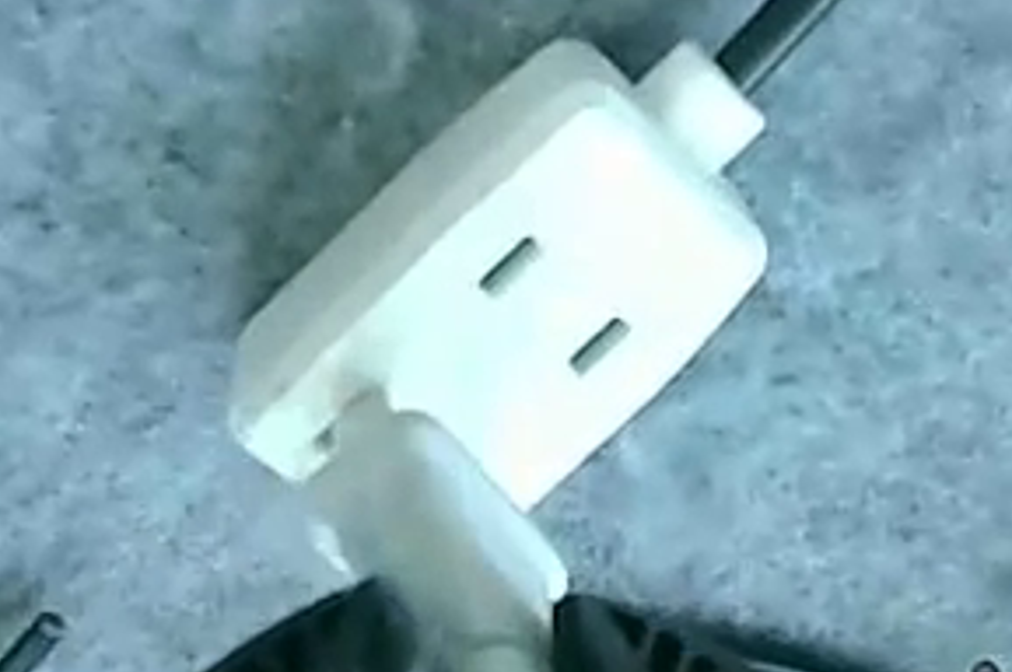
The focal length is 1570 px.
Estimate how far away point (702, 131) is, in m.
0.135
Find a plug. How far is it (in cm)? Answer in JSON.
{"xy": [562, 246], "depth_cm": 13.7}
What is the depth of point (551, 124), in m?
0.132
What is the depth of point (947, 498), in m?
0.155
